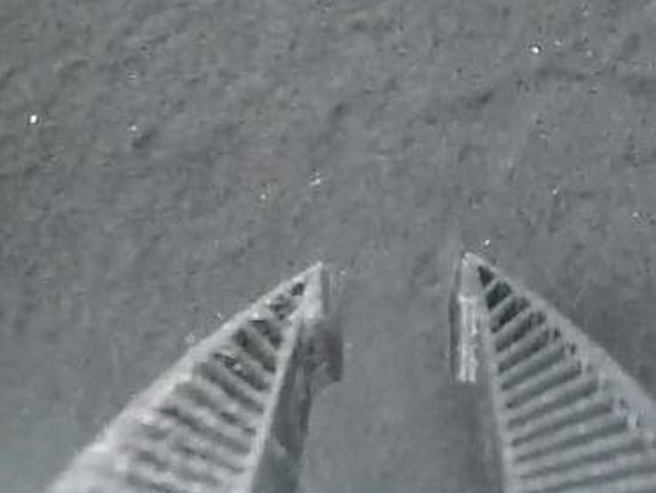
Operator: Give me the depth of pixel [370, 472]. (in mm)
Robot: 157
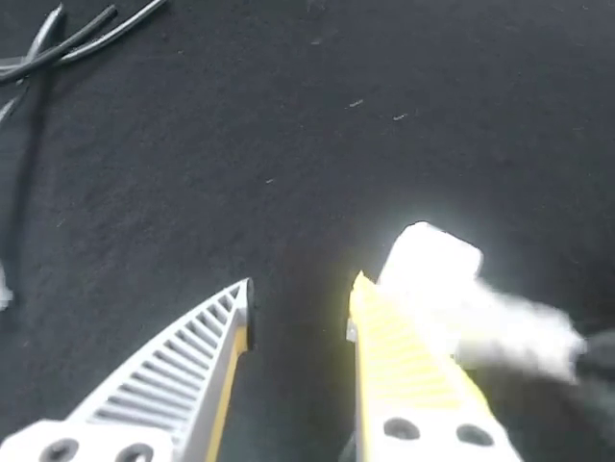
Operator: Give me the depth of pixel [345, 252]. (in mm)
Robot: 187
